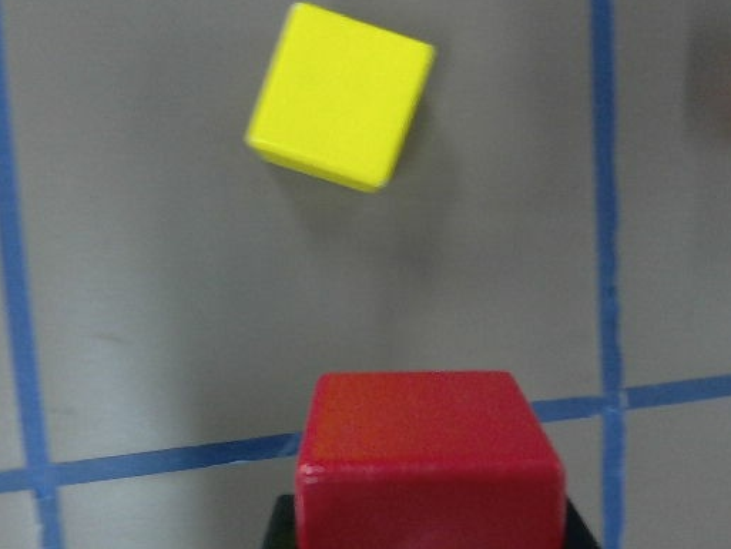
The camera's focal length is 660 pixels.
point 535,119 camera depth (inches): 10.7
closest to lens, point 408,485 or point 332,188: point 408,485
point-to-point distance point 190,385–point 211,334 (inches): 0.9
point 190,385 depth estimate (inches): 10.8
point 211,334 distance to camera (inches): 10.7
